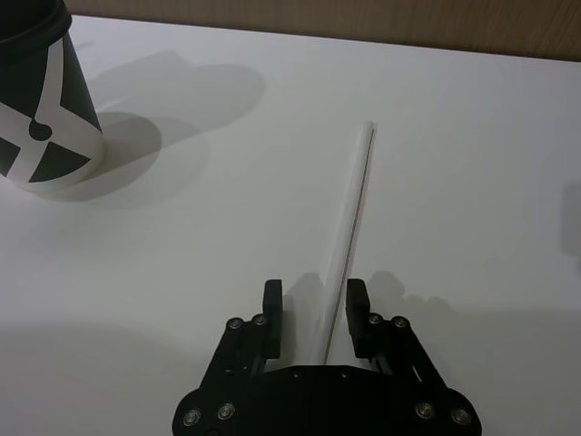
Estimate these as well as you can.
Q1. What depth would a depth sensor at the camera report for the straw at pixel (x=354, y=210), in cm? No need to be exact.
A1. The depth is 23 cm.

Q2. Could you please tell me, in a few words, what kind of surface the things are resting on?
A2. A plain white tabletop

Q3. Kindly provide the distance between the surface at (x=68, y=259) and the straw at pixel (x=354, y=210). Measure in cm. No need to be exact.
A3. Roughly 17 cm.

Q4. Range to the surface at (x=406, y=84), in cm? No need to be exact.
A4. The surface at (x=406, y=84) sits about 30 cm away.

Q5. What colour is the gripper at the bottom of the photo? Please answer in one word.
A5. Black

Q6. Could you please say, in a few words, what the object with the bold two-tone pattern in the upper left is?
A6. A paper cup with a lid

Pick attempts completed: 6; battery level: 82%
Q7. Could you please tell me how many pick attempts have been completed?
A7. 6 pick attempts have been completed.

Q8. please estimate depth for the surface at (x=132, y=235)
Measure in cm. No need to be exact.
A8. 22 cm or so.

